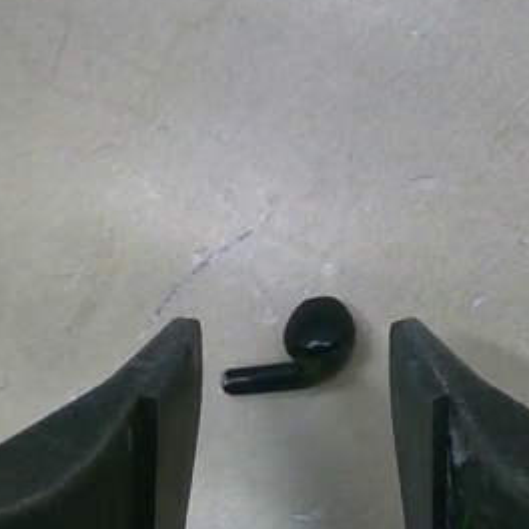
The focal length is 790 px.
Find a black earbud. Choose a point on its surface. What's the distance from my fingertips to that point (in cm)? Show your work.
Where the fingertips would meet: pixel (295, 336), depth ≈ 15.0 cm
Black earbud: pixel (321, 327), depth ≈ 16.4 cm
Forward = object depth - fingertip depth = 16.4 - 15.0 = 1.4 cm
Right of the fingertips ≈ 0.5 cm
Down from the fingertips ≈ 0.0 cm
Total distance = √(forward² + right² + down²) = √(1.4² + 0.5² + 0.0²) = 1.5 cm
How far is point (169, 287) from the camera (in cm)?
18.4
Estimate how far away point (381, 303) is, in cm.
17.1
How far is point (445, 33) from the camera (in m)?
0.17
